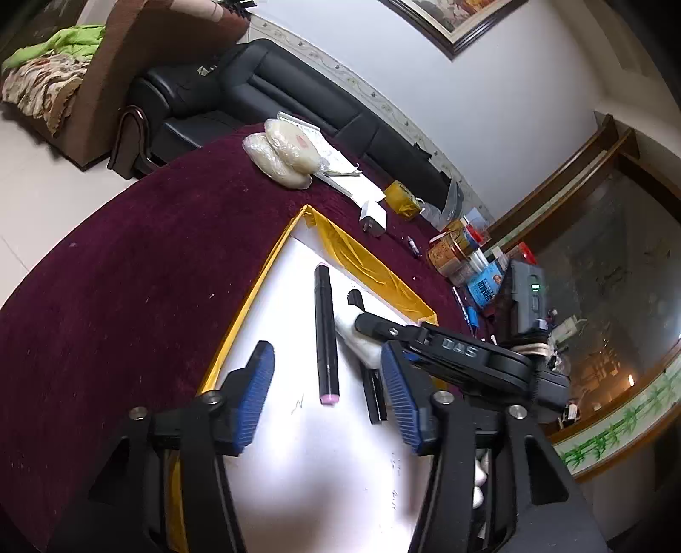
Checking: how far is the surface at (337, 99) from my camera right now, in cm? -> Depth: 123.4 cm.
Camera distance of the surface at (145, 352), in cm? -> About 12.5 cm.
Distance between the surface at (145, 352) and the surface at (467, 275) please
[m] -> About 0.675 m, straight-line.
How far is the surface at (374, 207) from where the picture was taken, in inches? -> I'd estimate 18.1 in.
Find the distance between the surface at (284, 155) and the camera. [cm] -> About 32.0 cm from the camera.
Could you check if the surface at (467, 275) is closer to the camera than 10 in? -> no
